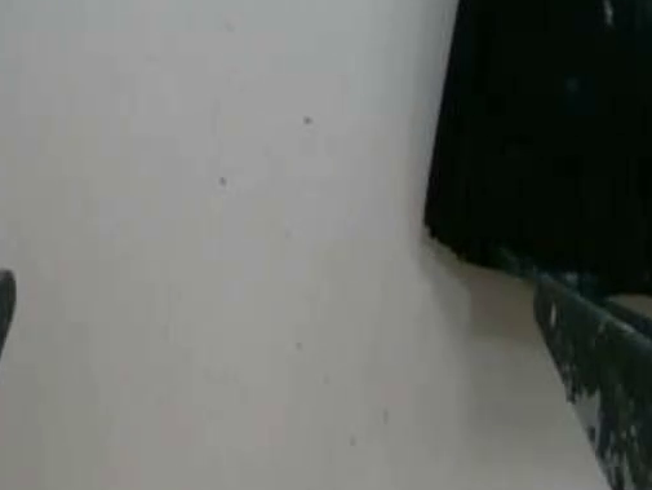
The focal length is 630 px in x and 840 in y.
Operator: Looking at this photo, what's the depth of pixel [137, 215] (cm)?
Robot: 48 centimetres
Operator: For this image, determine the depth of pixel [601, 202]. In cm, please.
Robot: 45 centimetres
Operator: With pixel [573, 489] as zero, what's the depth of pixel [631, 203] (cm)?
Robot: -11 centimetres
